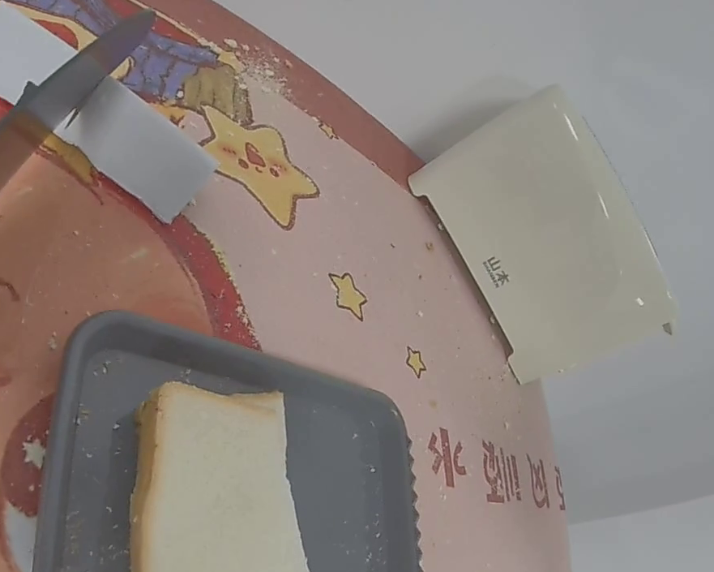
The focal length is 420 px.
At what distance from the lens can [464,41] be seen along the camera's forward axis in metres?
0.460

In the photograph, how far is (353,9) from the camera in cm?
40.2

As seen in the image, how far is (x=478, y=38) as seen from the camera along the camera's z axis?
1.513 feet

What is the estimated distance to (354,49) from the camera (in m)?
0.431

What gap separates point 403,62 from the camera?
0.457 metres
